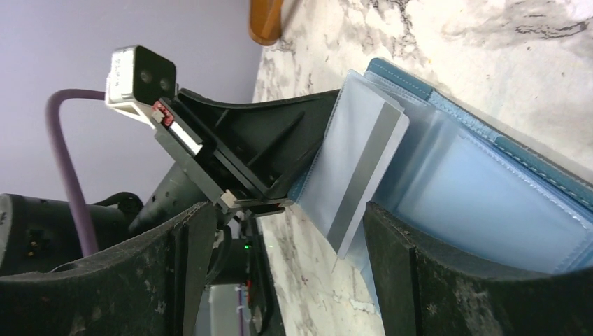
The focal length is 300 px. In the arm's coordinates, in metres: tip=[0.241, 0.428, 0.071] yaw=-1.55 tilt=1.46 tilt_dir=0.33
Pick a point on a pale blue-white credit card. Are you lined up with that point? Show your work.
Pale blue-white credit card: pixel (364, 169)
Where the gripper would land if it went straight down: (343, 212)
Gap right in the picture ≈ 0.021 m
Gap up in the picture ≈ 0.017 m
Picture right, in the arm's axes = (cos(yaw), sin(yaw)) = (cos(-1.55), sin(-1.55)) = (0.021, -1.000)
Picture up, in the arm's axes = (-sin(yaw), cos(yaw)) = (1.000, 0.021)
Move = gap right × picture right + gap up × picture up = 0.021 × (0.021, -1.000) + 0.017 × (1.000, 0.021) = (0.017, -0.021) m
New position = tip + move = (0.241, 0.428) + (0.017, -0.021) = (0.258, 0.407) m
Distance to move = √(0.017² + (-0.021)²) = 0.027 m
Lined up (within 0.02 m)? 0.027 ≥ 0.02, so no
